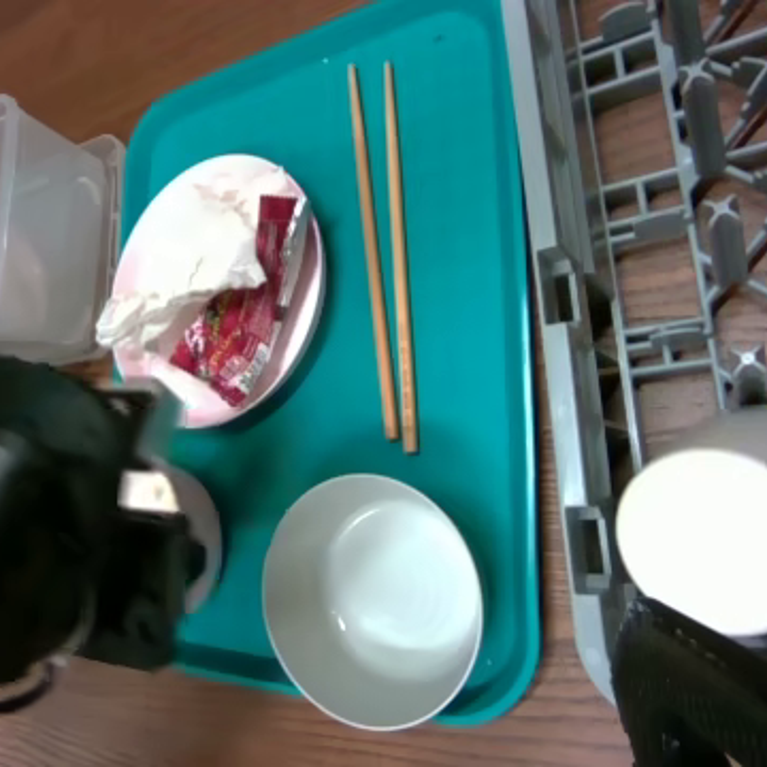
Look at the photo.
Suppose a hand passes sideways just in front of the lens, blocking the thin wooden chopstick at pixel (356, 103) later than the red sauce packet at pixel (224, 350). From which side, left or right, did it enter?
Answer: left
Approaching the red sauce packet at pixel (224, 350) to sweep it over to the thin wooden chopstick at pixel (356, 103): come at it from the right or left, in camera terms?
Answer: left
